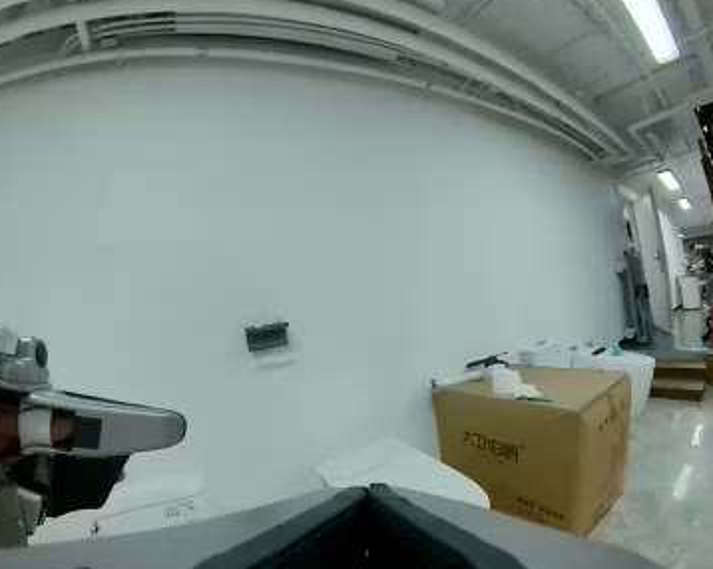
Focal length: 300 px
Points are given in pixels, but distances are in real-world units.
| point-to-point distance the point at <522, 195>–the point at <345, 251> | 1.66 m |
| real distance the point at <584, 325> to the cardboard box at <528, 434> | 2.04 m |
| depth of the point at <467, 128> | 2.07 m |
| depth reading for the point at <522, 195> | 2.22 m |
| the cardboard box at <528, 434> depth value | 0.97 m |
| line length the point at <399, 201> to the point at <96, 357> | 1.60 m |
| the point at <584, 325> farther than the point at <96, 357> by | 1.44 m |
